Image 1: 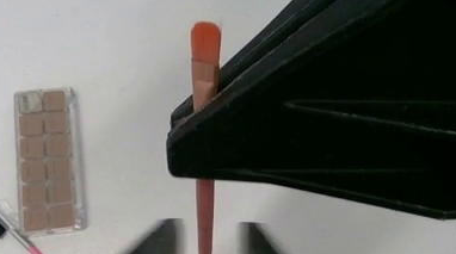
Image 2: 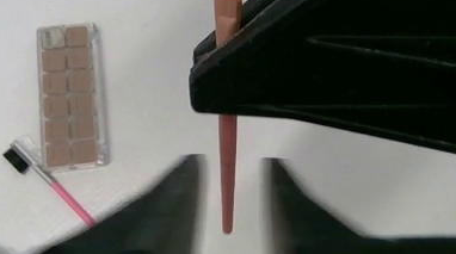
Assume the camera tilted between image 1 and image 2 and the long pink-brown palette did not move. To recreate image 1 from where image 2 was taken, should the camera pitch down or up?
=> up
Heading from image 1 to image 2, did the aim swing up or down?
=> down
